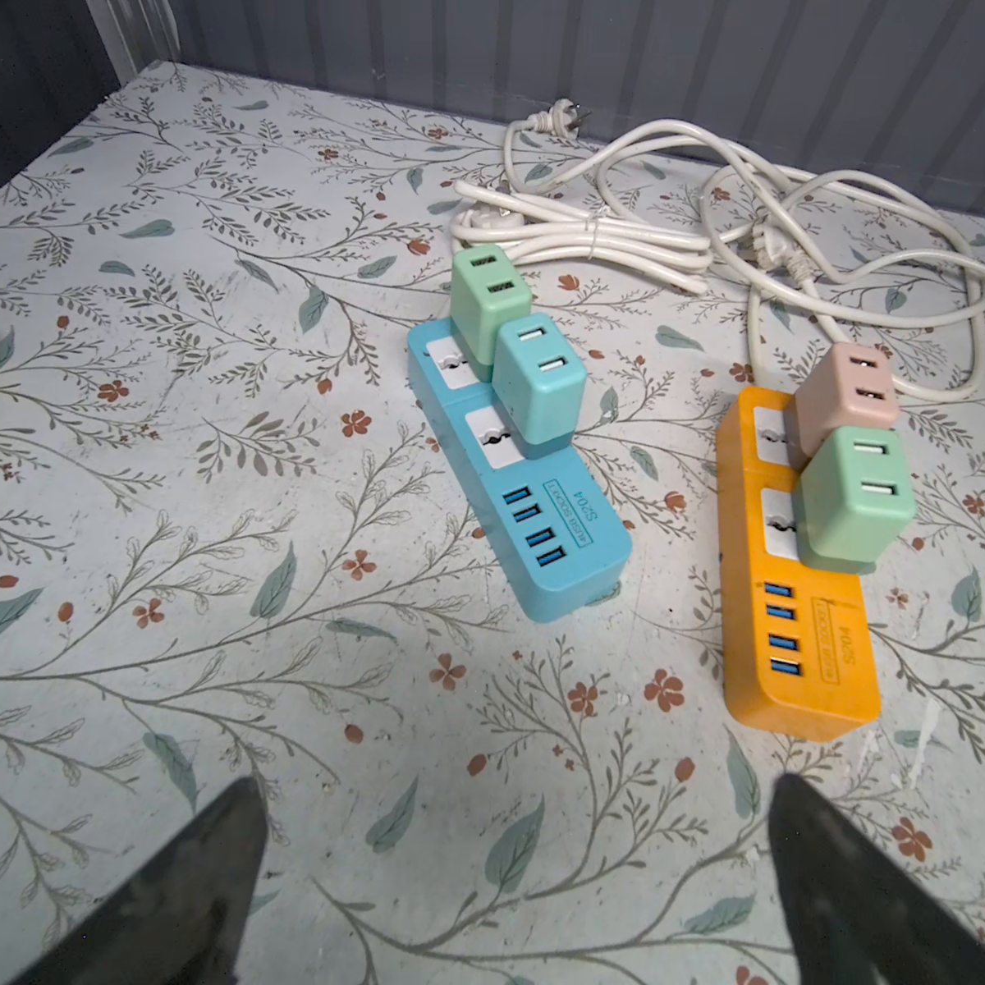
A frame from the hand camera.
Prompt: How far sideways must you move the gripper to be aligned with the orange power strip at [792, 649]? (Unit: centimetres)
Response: right: 11.3 cm

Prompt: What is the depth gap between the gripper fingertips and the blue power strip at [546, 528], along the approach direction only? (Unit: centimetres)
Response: 14.7 cm

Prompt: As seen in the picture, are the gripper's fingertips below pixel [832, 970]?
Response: no

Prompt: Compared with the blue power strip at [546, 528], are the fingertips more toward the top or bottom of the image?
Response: bottom

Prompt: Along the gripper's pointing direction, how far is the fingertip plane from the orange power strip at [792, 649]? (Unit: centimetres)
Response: 11.0 cm

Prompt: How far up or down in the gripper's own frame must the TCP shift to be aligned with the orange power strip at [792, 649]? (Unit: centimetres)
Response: down: 6.5 cm

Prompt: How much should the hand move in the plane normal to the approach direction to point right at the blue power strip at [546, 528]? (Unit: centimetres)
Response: right: 1.6 cm; down: 3.3 cm

